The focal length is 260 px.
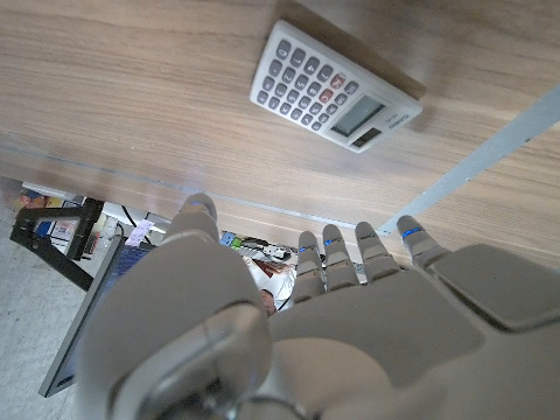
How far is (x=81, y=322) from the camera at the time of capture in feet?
2.038

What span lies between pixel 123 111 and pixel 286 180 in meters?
0.161

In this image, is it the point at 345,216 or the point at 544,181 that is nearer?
the point at 544,181

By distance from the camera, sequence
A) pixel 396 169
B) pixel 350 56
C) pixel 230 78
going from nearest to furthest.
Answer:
pixel 350 56 → pixel 230 78 → pixel 396 169

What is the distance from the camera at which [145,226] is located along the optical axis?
0.724 meters

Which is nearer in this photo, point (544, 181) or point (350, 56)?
point (350, 56)

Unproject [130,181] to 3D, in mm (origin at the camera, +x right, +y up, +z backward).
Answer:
(-257, 44, -448)

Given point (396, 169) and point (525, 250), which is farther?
point (525, 250)

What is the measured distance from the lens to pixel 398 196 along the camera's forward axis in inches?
9.80

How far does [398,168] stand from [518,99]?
84 millimetres

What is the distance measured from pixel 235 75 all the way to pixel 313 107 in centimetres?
5.1

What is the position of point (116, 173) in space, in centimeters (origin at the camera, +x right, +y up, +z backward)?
(-26.4, 5.4, -42.3)

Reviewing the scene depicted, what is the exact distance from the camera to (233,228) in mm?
616

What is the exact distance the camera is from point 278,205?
1.198 feet

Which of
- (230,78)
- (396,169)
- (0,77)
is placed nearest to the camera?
(230,78)

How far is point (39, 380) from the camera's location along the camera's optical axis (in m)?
1.277

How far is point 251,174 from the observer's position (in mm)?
289

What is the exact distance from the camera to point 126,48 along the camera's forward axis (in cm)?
16.4

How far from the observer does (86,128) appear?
0.952 ft

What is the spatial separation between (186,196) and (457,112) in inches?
15.71

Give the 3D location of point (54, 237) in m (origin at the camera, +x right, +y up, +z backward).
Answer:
(-0.850, -0.097, -0.980)

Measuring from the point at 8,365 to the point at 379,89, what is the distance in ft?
5.704

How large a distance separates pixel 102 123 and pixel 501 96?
1.051ft
